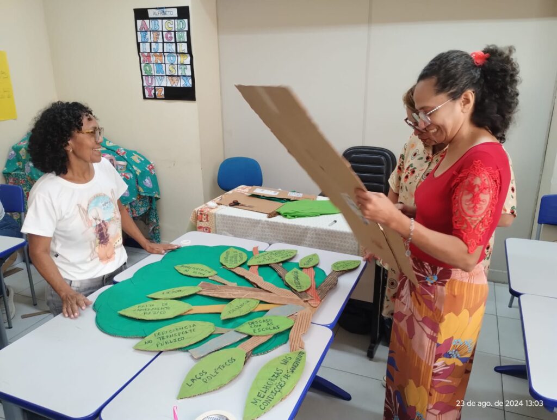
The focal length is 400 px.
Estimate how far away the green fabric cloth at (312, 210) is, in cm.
236.7
